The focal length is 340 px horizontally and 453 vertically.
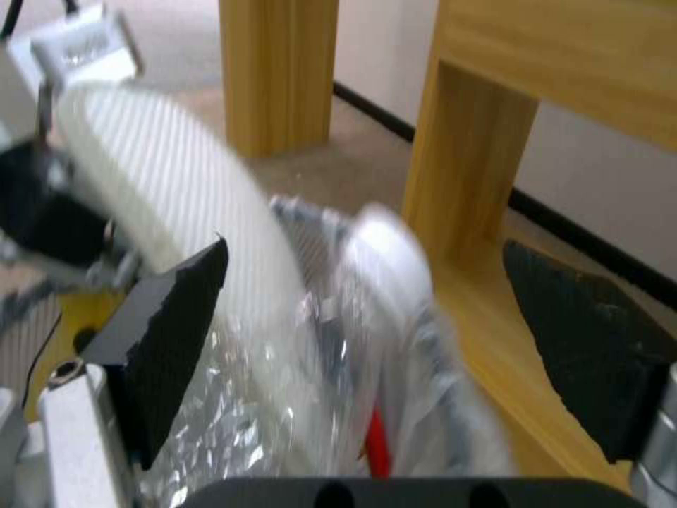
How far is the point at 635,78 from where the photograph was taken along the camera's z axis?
29.8cm

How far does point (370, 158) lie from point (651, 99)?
919 mm

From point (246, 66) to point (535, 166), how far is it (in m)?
0.860

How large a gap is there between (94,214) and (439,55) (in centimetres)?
40.5

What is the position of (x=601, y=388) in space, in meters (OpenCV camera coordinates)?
(0.065, 0.024, 0.084)

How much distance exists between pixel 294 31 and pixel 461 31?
72.5 centimetres

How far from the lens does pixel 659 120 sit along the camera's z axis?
293mm

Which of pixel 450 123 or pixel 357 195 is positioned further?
pixel 357 195

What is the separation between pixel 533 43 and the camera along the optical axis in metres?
0.354

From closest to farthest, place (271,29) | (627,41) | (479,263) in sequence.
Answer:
(627,41) → (479,263) → (271,29)

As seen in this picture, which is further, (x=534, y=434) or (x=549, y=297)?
(x=534, y=434)

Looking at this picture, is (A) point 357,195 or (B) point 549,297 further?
(A) point 357,195

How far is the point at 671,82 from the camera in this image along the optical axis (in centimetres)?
28.2

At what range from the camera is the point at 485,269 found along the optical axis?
2.190ft

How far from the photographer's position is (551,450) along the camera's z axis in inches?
17.66

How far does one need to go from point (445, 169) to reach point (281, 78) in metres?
0.683

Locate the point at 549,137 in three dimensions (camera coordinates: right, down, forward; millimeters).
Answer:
(588, -251, 946)

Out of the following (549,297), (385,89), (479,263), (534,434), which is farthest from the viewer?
(385,89)

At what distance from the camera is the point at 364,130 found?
4.414 ft

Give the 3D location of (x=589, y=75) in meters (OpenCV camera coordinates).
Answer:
(0.241, -0.131, 0.323)

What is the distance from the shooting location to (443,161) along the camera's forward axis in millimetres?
520

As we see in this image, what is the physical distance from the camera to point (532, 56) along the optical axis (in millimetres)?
357

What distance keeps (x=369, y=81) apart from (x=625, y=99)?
1.202 meters
